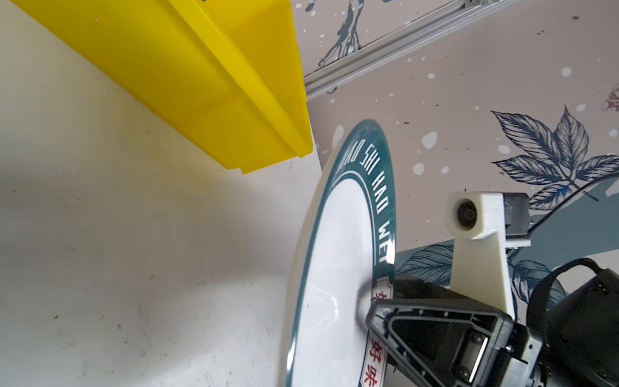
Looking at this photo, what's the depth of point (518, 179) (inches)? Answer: around 26.9 in
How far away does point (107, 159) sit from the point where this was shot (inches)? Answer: around 9.0 in
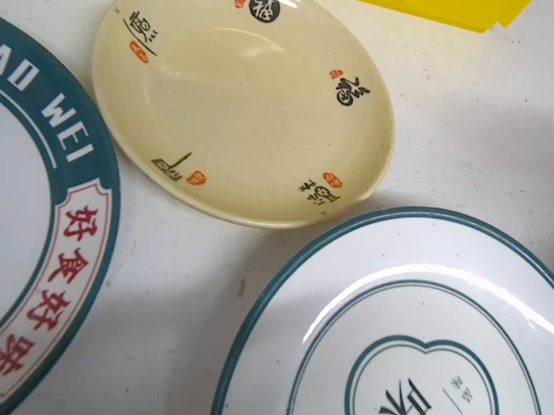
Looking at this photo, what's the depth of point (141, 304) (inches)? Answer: around 6.9 in
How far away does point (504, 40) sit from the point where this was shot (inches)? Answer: around 13.6 in
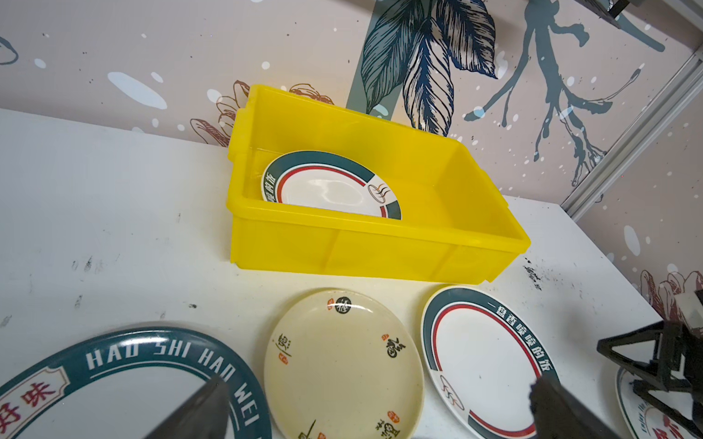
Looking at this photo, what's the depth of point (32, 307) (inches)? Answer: around 10.6 in
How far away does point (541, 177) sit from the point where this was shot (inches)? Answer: around 27.8 in
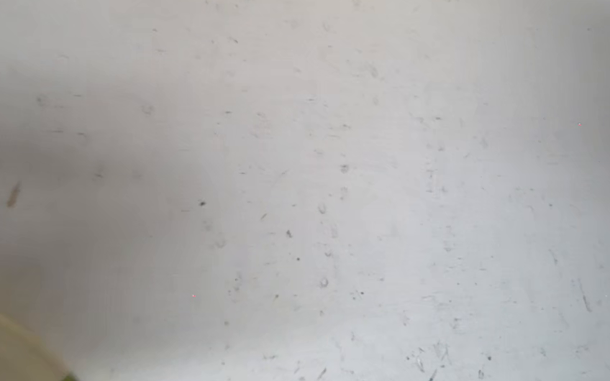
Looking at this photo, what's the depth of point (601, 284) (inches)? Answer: around 12.4 in
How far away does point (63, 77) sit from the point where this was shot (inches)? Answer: around 6.3 in
